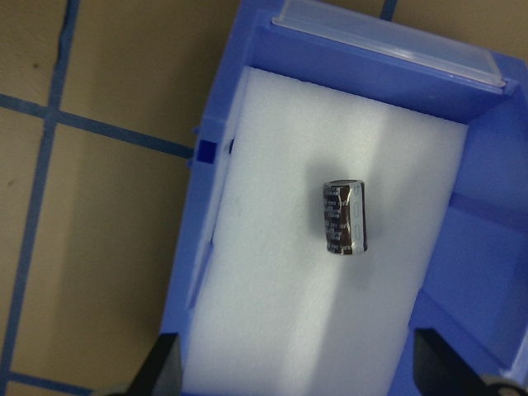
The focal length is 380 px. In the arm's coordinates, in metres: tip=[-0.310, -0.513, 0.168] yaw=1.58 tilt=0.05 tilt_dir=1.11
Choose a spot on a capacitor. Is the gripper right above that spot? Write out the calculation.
Capacitor: at (343, 195)
Going straight down, the gripper lands at: (272, 248)
Gap right in the image ~ 0.051 m
Gap up in the image ~ 0.045 m
Image right, in the arm's axes = (cos(yaw), sin(yaw)) = (cos(1.58), sin(1.58)) = (-0.009, 1.000)
Image up, in the arm's axes = (-sin(yaw), cos(yaw)) = (-1.000, -0.009)
Move = gap right * image right + gap up * image up = 0.051 * (-0.009, 1.000) + 0.045 * (-1.000, -0.009) = (-0.045, 0.051) m
Goal = tip + move = (-0.310, -0.513) + (-0.045, 0.051) = (-0.355, -0.462) m
Distance to move = sqrt((-0.045)**2 + 0.051**2) = 0.068 m
Lined up (within 0.02 m)? 0.068 >= 0.02, so no
